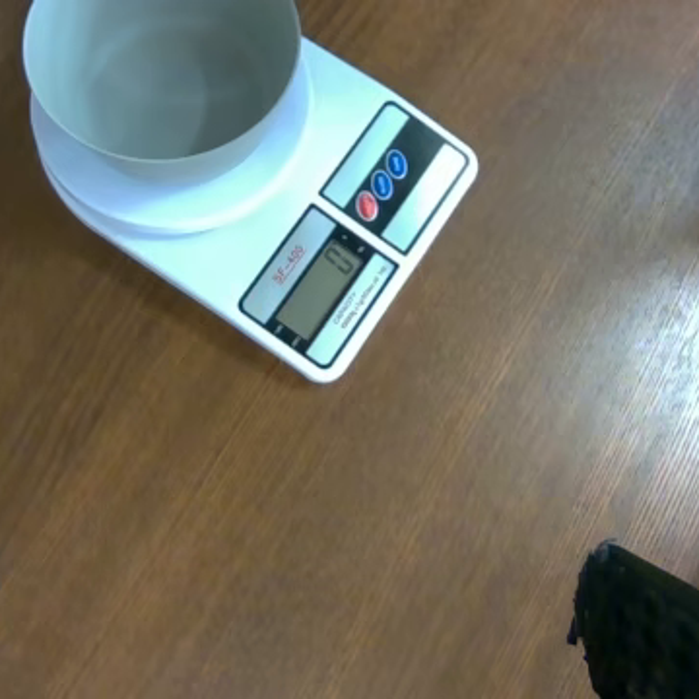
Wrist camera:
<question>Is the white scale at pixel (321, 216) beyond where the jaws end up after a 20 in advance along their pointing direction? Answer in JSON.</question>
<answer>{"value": false}</answer>
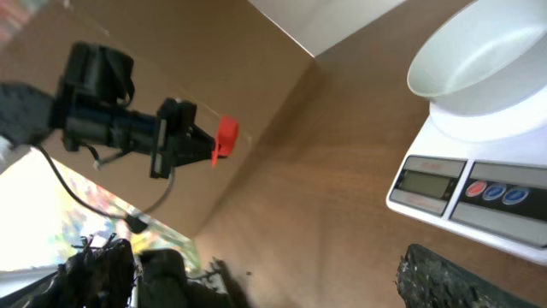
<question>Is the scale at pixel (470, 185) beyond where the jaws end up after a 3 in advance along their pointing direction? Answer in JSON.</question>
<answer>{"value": true}</answer>
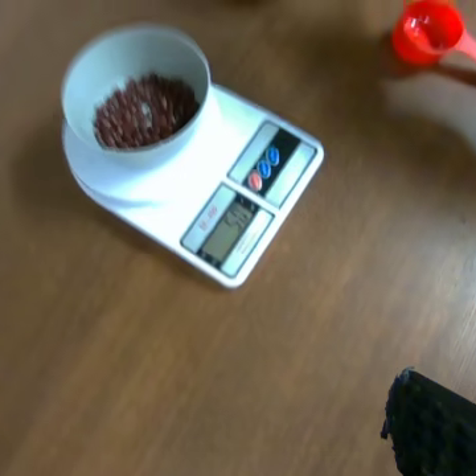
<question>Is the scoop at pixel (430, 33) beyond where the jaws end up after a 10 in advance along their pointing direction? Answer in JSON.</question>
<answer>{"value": true}</answer>
